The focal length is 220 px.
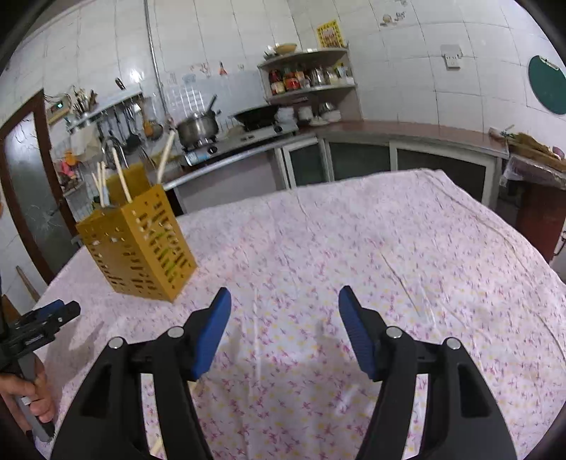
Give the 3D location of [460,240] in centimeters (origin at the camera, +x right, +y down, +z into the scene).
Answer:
(21.8, 1.0, 20.4)

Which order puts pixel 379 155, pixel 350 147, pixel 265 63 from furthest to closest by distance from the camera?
pixel 265 63, pixel 350 147, pixel 379 155

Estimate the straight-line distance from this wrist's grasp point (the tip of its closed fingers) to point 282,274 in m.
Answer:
0.114

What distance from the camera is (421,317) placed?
0.148m

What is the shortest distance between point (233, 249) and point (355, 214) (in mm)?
188

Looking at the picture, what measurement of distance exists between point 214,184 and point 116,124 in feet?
2.838

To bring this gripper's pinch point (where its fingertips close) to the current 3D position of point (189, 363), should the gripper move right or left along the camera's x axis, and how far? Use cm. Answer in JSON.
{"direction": "left", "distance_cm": 3.5}

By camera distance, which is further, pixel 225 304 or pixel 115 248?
pixel 115 248

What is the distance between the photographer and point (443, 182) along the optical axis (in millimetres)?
331

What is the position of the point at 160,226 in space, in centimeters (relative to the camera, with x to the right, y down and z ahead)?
(-14.8, -0.7, 23.3)

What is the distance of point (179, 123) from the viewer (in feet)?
3.340

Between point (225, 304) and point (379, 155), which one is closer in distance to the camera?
point (225, 304)

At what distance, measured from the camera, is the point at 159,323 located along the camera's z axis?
209mm

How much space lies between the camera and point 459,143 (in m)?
0.597

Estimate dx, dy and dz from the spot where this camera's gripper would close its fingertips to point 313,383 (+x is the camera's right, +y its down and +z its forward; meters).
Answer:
(0.021, 0.074, 0.001)

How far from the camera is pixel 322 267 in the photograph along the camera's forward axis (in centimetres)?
23.7

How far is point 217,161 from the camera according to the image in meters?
0.997

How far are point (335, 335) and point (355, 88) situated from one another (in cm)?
182.3

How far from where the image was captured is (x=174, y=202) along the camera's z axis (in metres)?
0.996

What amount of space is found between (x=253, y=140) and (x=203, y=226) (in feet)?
2.907

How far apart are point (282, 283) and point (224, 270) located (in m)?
0.086

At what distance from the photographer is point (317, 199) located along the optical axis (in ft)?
1.250

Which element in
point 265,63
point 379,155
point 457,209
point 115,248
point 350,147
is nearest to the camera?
point 115,248

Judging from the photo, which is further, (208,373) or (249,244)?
(249,244)

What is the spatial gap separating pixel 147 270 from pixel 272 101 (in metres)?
1.794

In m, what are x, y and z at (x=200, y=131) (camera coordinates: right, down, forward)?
(-0.459, -0.561, 1.055)

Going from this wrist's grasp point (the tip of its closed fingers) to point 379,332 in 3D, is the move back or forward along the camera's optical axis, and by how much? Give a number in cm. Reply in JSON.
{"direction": "back", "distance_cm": 5.3}
